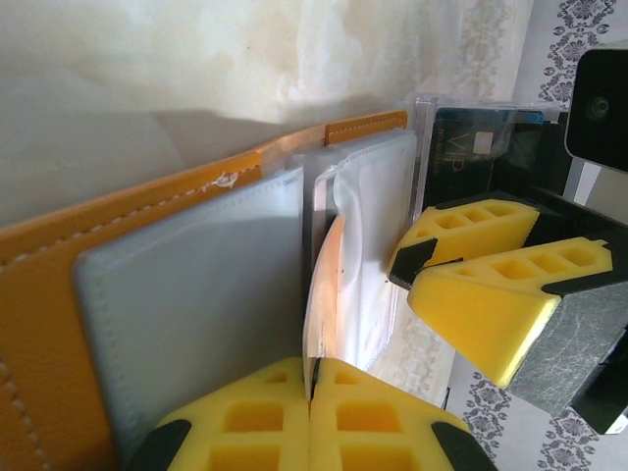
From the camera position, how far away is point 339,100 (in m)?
0.13

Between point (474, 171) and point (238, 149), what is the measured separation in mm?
156

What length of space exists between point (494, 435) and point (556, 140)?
0.68 m

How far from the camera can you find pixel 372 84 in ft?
0.48

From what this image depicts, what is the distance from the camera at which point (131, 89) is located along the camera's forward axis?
0.07m

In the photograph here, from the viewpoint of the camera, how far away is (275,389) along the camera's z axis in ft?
0.24

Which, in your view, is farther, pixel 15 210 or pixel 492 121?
pixel 492 121

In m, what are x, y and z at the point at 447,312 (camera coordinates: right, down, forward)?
(0.045, 0.024, 0.123)

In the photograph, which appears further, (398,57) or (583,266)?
(398,57)

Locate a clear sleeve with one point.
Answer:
[362, 245]

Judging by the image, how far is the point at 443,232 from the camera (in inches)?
5.68

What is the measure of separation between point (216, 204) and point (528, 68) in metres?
0.72

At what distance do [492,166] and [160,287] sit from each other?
0.19 meters

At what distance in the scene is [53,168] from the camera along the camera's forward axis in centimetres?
5.7

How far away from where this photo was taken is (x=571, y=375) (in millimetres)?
125

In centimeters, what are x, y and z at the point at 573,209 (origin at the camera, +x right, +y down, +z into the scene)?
(11.1, -1.2, 15.9)

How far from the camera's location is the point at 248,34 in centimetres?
8.6
